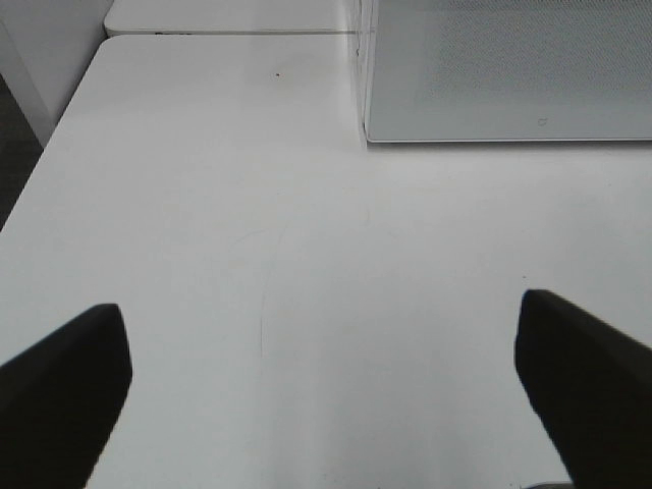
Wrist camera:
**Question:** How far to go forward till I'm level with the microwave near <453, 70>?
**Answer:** 14.8 in

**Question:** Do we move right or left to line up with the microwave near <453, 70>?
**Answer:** right

